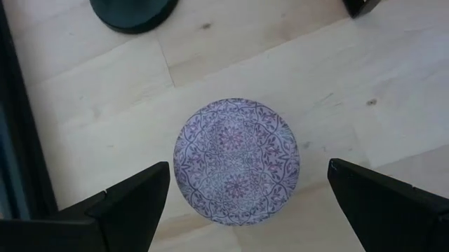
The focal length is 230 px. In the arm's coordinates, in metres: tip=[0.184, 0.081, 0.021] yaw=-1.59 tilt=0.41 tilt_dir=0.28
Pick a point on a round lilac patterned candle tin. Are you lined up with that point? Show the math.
Round lilac patterned candle tin: pixel (237, 155)
Where the gripper would land: (247, 168)
Gap right in the picture ≈ -0.005 m
Gap up in the picture ≈ 0.006 m
Picture right, in the arm's axes = (cos(yaw), sin(yaw)) = (cos(-1.59), sin(-1.59)) = (-0.019, -1.000)
Picture up, in the arm's axes = (-sin(yaw), cos(yaw)) = (1.000, -0.019)
Move = gap right × picture right + gap up × picture up = -0.005 × (-0.019, -1.000) + 0.006 × (1.000, -0.019) = (0.006, 0.005) m
New position = tip + move = (0.184, 0.081) + (0.006, 0.005) = (0.190, 0.086) m
Distance to move = √(0.006² + 0.005²) = 0.008 m
Lined up (within 0.02 m)? 0.008 < 0.02, so yes
